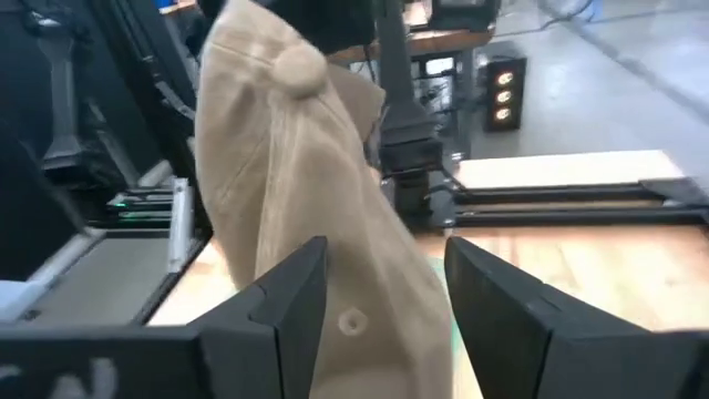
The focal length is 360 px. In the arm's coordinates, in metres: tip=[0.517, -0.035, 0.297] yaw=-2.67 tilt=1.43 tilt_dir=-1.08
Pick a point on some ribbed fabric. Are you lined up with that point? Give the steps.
Ribbed fabric: at (289, 187)
Spot straight below the gripper: (392, 306)
Error right in the picture: about -0.027 m
Error up in the picture: about 0.015 m
Picture right, in the arm's axes = (cos(yaw), sin(yaw)) = (cos(-2.67), sin(-2.67)) = (-0.891, -0.454)
Picture up, in the arm's axes = (-sin(yaw), cos(yaw)) = (0.454, -0.891)
Move = error right * picture right + error up * picture up = -0.027 * (-0.891, -0.454) + 0.015 * (0.454, -0.891) = (0.031, -0.001) m
Goal = tip + move = (0.517, -0.035) + (0.031, -0.001) = (0.548, -0.036) m
Distance to move = sqrt(0.031^2 + (-0.001)^2) = 0.031 m
Lined up (within 0.02 m)? 0.031 >= 0.02, so no
